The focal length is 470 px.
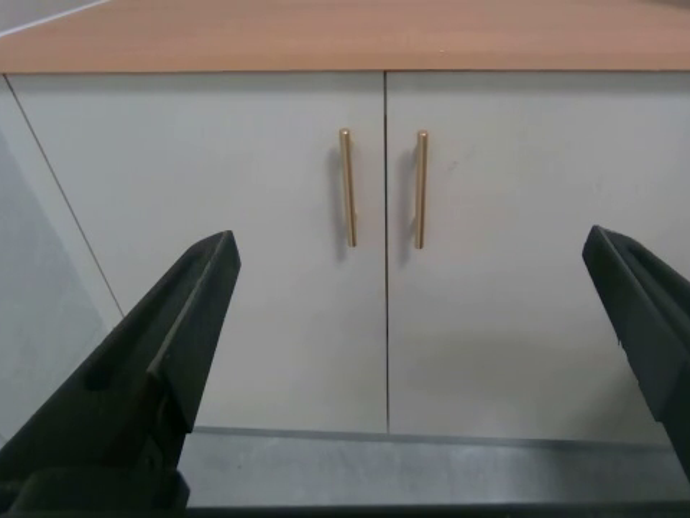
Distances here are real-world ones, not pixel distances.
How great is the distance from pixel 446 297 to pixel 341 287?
137 millimetres

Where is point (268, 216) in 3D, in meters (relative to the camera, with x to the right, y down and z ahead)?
(-0.088, -0.049, 0.559)

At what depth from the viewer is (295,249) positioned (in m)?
0.586

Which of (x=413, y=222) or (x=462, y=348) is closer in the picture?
(x=413, y=222)

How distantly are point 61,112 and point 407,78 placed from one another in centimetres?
35.8

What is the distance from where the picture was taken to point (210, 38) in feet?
1.616

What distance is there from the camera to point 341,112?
0.470 m

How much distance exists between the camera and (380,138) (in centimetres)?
48.3

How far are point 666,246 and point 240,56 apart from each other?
0.508 meters

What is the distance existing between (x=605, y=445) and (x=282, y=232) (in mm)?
759

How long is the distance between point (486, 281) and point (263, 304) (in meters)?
0.297

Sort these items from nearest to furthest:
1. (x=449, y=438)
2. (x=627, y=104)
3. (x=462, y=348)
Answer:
(x=627, y=104), (x=462, y=348), (x=449, y=438)

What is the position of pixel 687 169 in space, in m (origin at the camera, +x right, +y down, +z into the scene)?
(0.356, -0.094, 0.463)

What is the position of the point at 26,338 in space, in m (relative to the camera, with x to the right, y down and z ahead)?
(-0.372, 0.094, 0.576)

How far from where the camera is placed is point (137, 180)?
21.59 inches

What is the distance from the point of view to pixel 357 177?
0.514m

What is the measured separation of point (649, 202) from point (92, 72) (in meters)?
0.588

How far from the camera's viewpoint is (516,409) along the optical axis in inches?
29.50

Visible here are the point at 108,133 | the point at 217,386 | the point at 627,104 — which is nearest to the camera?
the point at 627,104

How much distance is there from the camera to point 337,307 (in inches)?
25.21

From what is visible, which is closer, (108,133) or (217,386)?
(108,133)

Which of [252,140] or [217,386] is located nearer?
[252,140]

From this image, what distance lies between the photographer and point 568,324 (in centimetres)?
61.9
